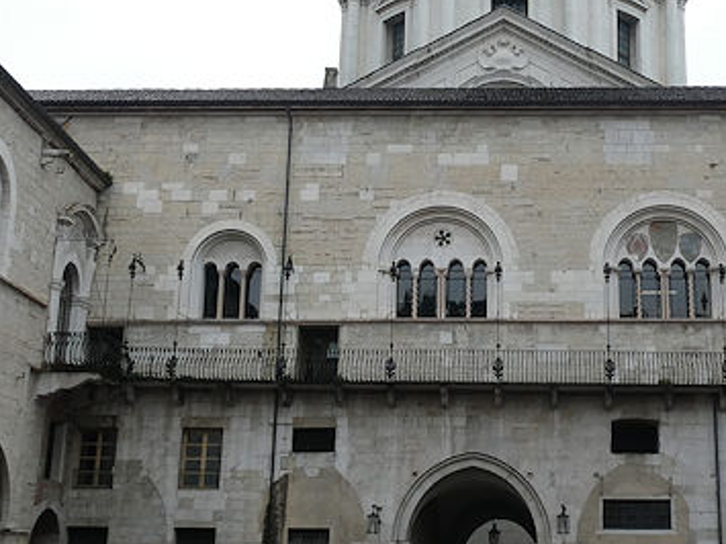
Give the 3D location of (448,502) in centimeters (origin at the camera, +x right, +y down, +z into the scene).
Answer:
(213, 563, 3044)

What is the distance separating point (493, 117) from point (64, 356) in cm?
1065

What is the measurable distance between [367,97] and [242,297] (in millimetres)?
5324

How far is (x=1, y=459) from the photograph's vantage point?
2348 centimetres

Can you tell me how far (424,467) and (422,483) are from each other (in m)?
0.33

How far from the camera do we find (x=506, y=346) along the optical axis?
87.0 feet

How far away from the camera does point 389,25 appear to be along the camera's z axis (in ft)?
143

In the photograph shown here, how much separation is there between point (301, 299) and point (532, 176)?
5848 mm

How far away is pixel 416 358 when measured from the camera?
26527 mm

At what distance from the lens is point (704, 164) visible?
27.1 m

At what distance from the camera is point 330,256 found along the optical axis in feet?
90.5

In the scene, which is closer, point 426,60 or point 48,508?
point 48,508

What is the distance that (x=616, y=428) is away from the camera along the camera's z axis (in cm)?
2593

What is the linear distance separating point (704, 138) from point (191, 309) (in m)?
12.1

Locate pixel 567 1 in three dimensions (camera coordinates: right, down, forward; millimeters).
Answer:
(6893, -9156, 40747)

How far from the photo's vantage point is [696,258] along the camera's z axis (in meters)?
27.0

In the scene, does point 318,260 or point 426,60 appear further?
point 426,60

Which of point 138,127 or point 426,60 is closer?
point 138,127

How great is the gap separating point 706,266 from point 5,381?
48.3 feet

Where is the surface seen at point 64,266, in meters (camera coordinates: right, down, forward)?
(-6.18, -0.13, 26.42)

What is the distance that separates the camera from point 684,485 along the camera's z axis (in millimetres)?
25267
